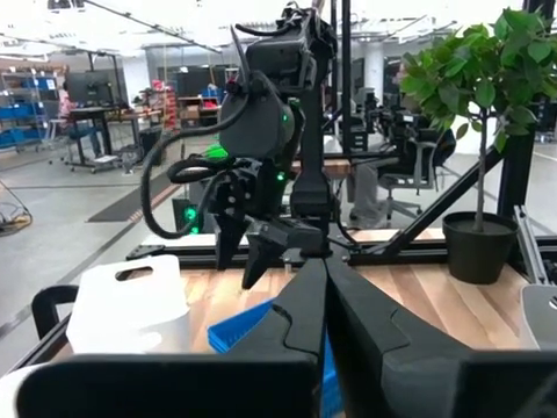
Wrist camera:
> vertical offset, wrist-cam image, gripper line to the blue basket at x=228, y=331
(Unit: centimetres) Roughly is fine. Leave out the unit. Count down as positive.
24
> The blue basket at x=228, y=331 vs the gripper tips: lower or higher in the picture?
lower
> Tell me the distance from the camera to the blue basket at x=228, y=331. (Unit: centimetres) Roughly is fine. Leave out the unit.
46
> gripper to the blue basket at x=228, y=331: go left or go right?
left
